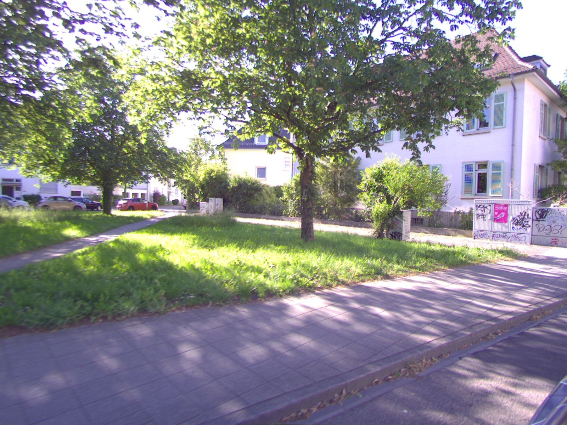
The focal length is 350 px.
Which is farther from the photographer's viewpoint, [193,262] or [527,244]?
[527,244]

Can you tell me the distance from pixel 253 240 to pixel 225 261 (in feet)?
10.3

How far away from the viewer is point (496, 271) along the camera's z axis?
24.0 feet

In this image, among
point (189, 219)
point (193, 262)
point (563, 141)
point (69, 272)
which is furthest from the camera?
point (563, 141)

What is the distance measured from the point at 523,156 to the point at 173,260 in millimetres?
17279

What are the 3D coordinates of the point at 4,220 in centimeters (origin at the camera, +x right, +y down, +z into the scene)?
(-1360, 36, 1739)

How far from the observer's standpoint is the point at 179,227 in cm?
1512

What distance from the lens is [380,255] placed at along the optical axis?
8665 mm

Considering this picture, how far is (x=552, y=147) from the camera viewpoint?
20153mm

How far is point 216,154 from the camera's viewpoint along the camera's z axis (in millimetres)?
36625

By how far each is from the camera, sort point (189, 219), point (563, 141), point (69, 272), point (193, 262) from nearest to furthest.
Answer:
point (69, 272), point (193, 262), point (189, 219), point (563, 141)

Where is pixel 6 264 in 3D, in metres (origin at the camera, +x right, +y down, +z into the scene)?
(-5.47, 0.98, 7.03)

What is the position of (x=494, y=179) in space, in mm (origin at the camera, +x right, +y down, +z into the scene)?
(10742, -1627, 17695)

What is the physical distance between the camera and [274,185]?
40.0 m

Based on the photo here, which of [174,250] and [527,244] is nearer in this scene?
[174,250]

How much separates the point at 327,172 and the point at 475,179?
30.1ft

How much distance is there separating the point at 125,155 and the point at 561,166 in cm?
2792

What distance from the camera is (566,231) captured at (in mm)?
12180

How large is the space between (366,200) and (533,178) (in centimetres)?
851

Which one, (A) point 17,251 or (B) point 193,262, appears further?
(A) point 17,251

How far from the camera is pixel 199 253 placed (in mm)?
8062

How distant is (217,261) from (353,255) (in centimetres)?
301

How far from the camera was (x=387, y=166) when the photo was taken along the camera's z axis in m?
18.4
